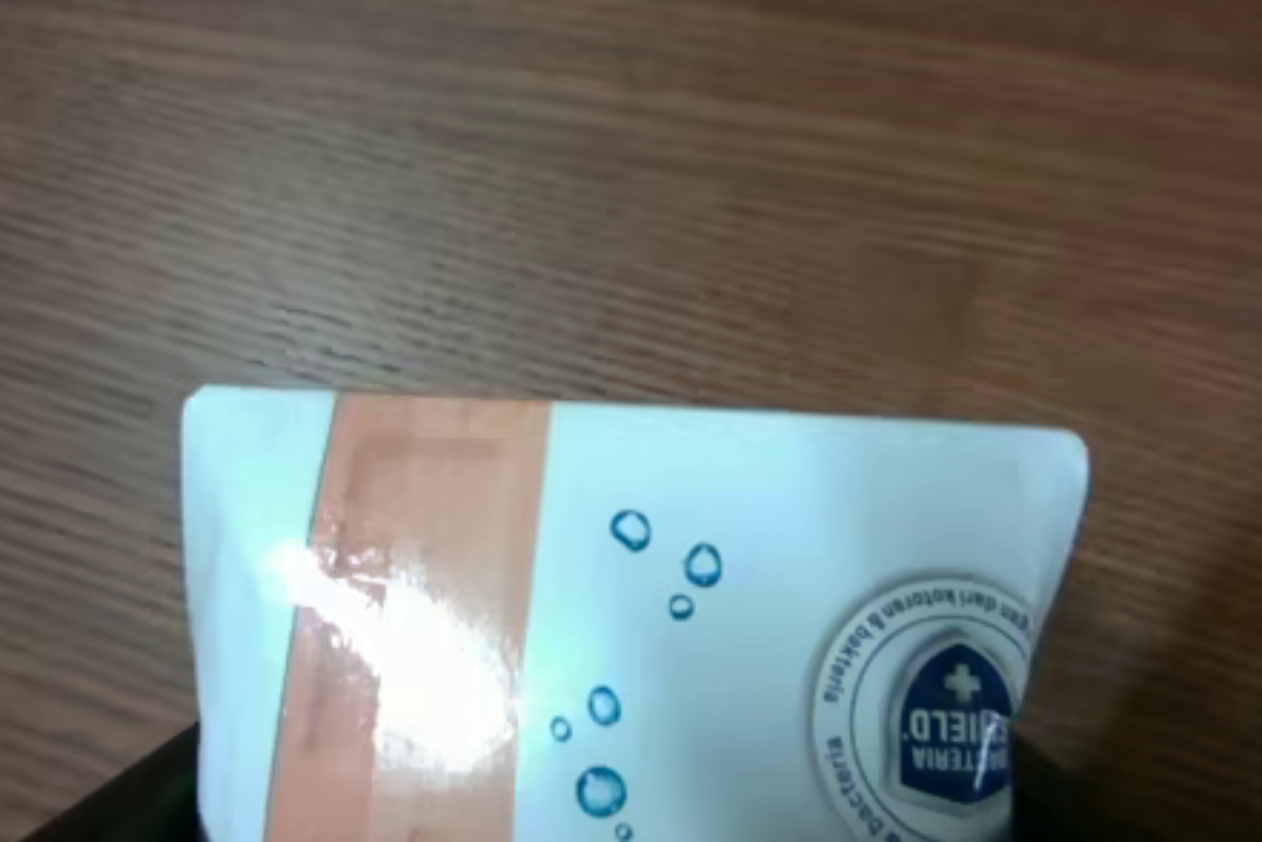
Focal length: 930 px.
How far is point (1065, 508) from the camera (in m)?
0.077
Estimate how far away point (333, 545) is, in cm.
7.5
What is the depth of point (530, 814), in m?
0.071
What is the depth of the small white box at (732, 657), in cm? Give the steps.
Real size: about 6.8 cm
Edge pixels: (196, 657), (1031, 657)
Size in the image = 1031 - 196 = 835 px
Depth = focal length * real size / size in the image = 930 * 6.8 / 835 = 7.6 cm
